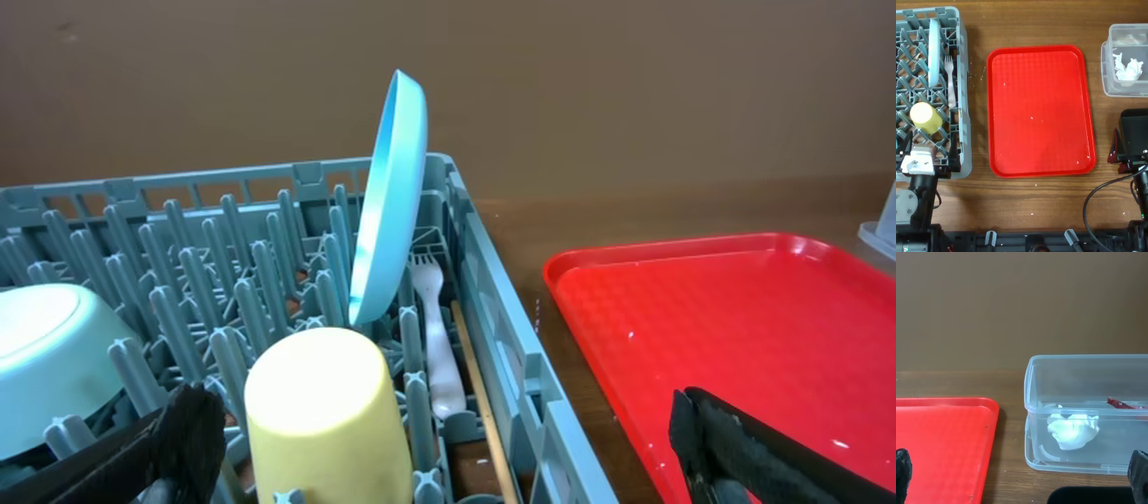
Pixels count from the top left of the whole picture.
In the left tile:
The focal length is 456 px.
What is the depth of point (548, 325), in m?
0.38
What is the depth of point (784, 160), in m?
0.63
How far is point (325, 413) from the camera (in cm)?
16.8
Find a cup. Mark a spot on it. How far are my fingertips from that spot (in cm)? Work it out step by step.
Where the fingertips would meet: at (444, 413), depth ~ 9.5 cm
Cup: at (329, 412), depth ~ 16.9 cm
Forward = object depth - fingertip depth = 16.9 - 9.5 = 7.4 cm
Right of the fingertips ~ -4.4 cm
Down from the fingertips ~ 2.6 cm
Straight-line distance = sqrt(forward**2 + right**2 + down**2) = sqrt(7.4**2 + (-4.4)**2 + 2.6**2) = 9.0 cm
